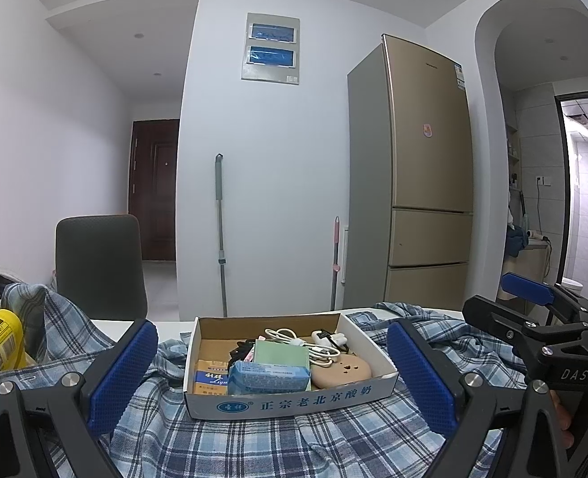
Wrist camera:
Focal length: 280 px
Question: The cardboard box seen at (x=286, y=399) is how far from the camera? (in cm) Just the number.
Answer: 24.6

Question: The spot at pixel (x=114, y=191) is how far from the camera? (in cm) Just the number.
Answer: 306.5

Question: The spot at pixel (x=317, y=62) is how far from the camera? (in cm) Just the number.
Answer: 140.9

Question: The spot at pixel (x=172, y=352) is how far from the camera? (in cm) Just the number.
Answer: 33.0

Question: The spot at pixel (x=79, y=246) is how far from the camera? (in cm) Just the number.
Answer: 76.5

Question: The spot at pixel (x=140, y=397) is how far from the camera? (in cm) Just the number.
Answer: 21.8

